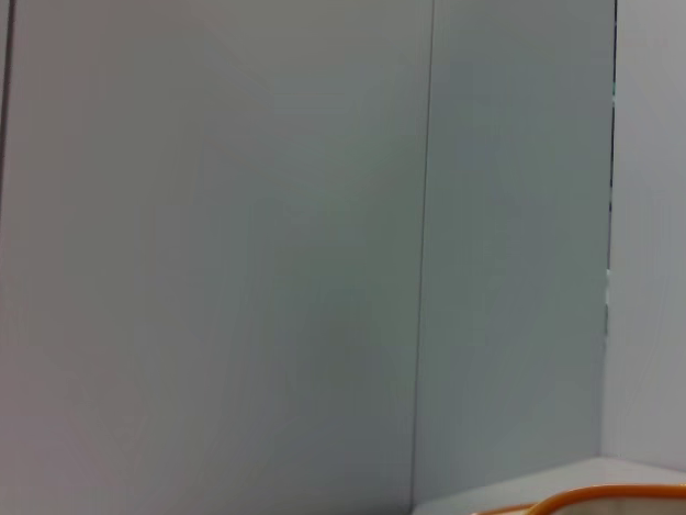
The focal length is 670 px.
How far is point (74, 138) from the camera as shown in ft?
1.462

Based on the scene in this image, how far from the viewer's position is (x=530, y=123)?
0.837 meters

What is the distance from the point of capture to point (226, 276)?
1.720ft

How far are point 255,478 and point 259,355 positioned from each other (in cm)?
9.8

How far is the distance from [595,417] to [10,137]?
808mm

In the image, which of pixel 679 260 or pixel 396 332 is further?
pixel 679 260

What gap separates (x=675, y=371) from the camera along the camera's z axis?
88.6 centimetres

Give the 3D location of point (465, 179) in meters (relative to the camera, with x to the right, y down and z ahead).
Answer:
(0.136, -0.086, 0.743)

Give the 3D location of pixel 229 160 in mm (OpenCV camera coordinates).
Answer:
(-89, -77, 529)

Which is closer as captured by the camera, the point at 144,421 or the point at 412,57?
the point at 144,421

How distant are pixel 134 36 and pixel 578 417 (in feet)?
2.380

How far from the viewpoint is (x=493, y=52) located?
78.6 cm

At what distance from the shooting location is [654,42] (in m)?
0.971

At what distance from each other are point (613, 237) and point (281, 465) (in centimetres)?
63.1

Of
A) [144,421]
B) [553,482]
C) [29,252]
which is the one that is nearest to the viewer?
[29,252]

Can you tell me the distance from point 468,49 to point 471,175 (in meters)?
0.139

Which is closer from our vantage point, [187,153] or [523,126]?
[187,153]

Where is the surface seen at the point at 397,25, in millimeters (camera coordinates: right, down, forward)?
(54, -231, 670)

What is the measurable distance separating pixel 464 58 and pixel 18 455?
58.3 centimetres

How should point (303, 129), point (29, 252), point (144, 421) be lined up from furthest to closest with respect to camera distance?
1. point (303, 129)
2. point (144, 421)
3. point (29, 252)

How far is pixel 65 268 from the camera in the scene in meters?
0.440

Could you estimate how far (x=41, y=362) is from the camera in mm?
429

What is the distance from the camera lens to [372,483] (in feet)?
2.064
